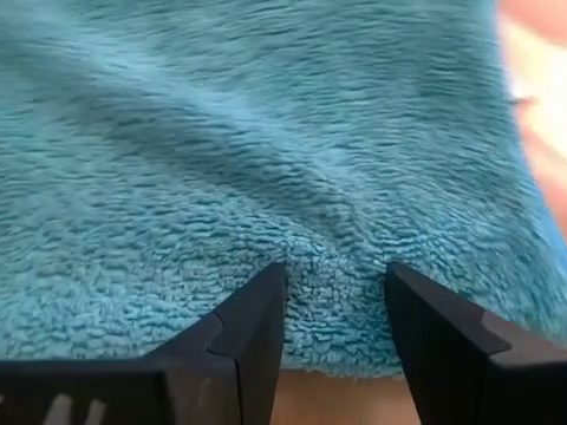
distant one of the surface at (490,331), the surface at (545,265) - The surface at (545,265).
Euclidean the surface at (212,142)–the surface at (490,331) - 93 millimeters.
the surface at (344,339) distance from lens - 104 millimeters.
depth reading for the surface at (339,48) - 140 millimeters.
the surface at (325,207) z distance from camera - 115 millimeters.
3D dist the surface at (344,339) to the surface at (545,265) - 61 millimeters.
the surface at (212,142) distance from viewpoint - 123 millimeters.
